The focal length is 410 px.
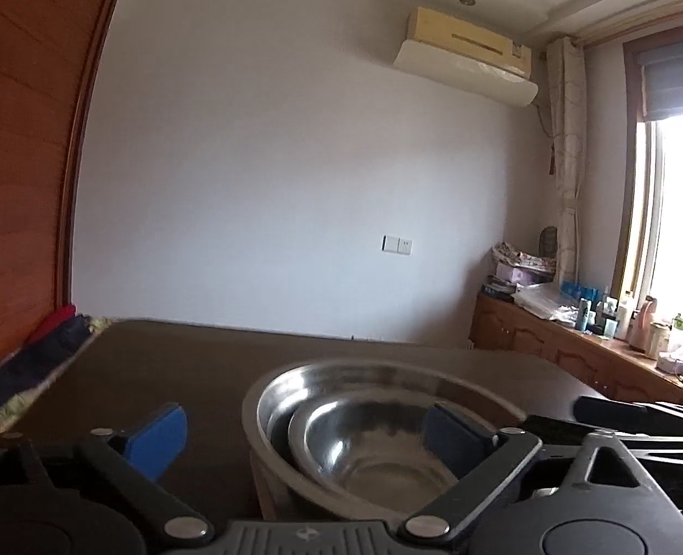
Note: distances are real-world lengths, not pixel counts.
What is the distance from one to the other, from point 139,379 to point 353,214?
6.395 feet

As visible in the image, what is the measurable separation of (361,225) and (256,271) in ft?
2.061

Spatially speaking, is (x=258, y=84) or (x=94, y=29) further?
(x=258, y=84)

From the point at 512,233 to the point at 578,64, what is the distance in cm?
119.1

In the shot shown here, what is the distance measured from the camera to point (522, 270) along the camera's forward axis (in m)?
2.146

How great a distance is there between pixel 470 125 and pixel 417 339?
1331 mm

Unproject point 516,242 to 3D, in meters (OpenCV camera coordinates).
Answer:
(1.112, -0.237, 2.425)

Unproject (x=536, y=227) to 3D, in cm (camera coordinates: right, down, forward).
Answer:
(126.7, -34.2, 243.2)

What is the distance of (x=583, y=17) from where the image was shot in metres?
1.680

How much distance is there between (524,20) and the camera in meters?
2.003

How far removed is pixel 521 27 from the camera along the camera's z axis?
6.865 ft

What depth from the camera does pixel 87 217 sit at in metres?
1.961

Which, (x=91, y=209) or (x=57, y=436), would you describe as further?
(x=91, y=209)

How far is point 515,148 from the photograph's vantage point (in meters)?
2.331

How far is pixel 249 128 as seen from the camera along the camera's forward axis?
6.757 feet

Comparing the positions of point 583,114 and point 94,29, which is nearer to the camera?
point 94,29

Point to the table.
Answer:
(174, 356)

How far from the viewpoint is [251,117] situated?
2.051 m
